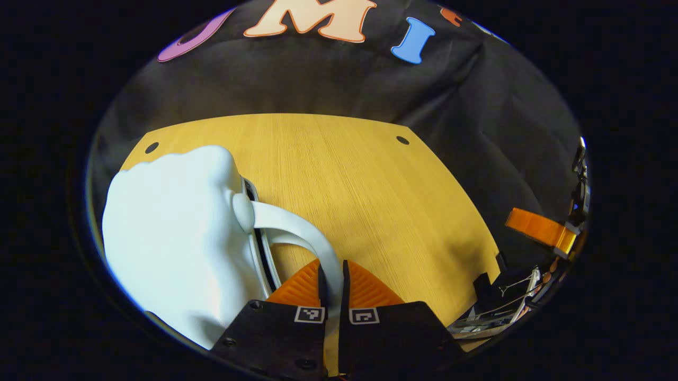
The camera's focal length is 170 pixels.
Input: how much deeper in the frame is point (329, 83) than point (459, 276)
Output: 17.6 cm
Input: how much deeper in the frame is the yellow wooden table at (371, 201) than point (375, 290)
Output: 24.4 cm
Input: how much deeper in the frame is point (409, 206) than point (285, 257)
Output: 13.7 cm
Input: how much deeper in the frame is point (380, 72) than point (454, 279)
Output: 17.1 cm
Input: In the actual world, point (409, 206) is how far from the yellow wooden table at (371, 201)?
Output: 9.8 cm
